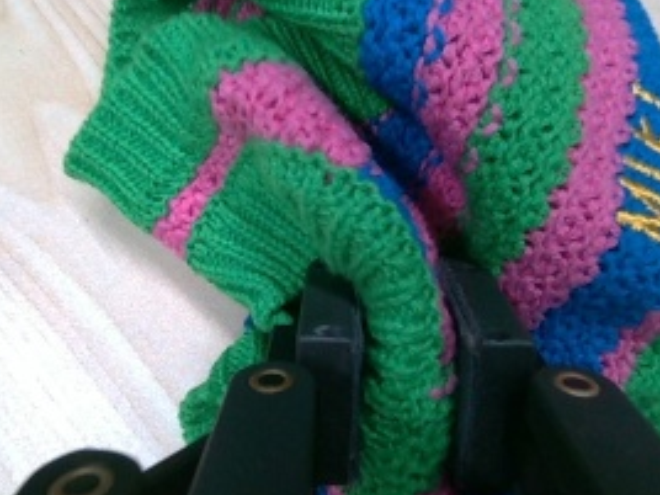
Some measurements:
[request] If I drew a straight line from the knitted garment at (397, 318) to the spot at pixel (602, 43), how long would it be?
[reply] The distance is about 5.1 cm.
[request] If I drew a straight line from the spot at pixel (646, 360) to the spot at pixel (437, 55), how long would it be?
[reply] The distance is about 5.7 cm.
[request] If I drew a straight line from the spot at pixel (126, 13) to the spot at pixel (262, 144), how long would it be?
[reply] The distance is about 4.2 cm.
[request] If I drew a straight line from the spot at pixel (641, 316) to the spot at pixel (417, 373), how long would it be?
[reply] The distance is about 3.4 cm.
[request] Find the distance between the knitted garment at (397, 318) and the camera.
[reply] 7.4 cm, roughly.
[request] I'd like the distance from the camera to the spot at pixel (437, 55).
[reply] Roughly 7.4 cm from the viewpoint.
